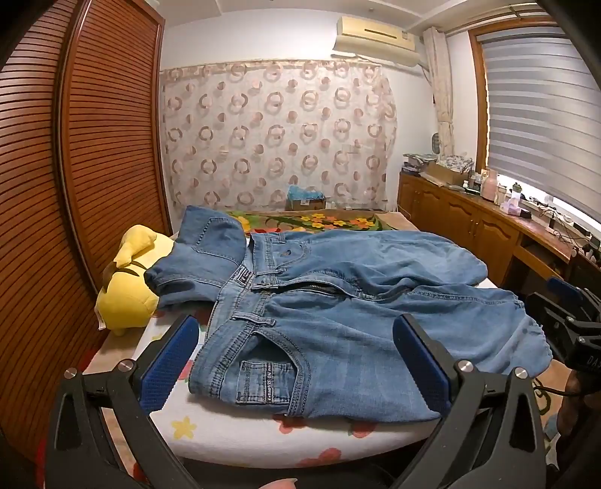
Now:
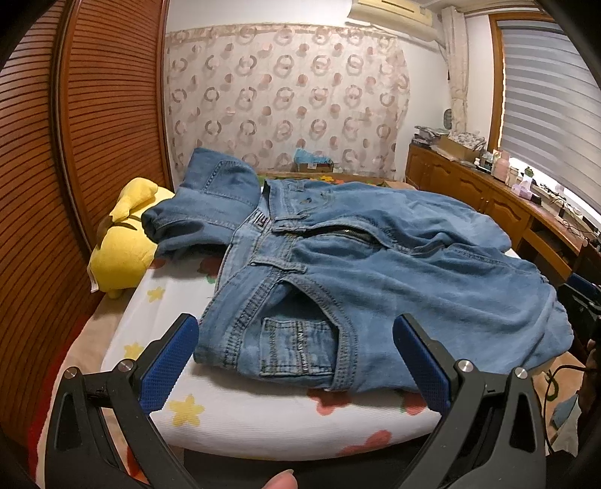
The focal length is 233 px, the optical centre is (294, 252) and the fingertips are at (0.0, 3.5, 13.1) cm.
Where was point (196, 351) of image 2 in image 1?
[190, 385]
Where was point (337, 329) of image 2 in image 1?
[297, 370]
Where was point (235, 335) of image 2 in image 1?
[219, 374]
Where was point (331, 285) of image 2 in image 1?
[294, 335]
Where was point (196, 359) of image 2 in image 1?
[190, 390]
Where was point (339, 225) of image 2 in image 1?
[307, 281]
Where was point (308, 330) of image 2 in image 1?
[276, 370]
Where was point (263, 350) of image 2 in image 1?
[239, 385]
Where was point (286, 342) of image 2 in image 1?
[258, 379]
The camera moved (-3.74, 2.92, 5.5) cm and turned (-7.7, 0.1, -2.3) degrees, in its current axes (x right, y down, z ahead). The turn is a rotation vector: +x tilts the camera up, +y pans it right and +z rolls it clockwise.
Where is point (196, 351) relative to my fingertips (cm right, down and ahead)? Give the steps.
Match in image 1: (190, 385)
Lens distortion: too large to triangulate
Depth by eye ≈ 15.6 cm
Right of the camera ≈ -7.6 cm
Down from the camera ≈ 7.5 cm
From the fingertips = (right, down, depth) - fingertips = (-7.6, 7.5, 15.6) - (0.0, 3.5, 13.1) = (-7.6, 4.0, 2.5) cm
Between the fingers? no
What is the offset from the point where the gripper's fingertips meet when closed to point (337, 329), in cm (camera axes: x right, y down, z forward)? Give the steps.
Match in image 1: (297, 370)
Lens distortion: small
Without the rotation = (297, 370) rotated by (7.7, -0.1, 2.3) degrees = (293, 333)
Shift in x = 293 - 337 = -44 px
Pixels from centre = 293 - 294 = -1 px
Depth = (focal length × move right - pixels from centre × move ahead) / shift = (233 × (-3.74) - (-1) × 5.5) / (-44) = (-871.42 - (-5.5)) / (-44) = -865.92 / (-44) = 19.7 cm
Right of the camera ≈ 3.8 cm
Down from the camera ≈ 6.8 cm
From the fingertips = (right, down, depth) - fingertips = (3.8, 6.8, 19.7) - (0.0, 3.5, 13.1) = (3.8, 3.3, 6.6) cm
Between the fingers? no
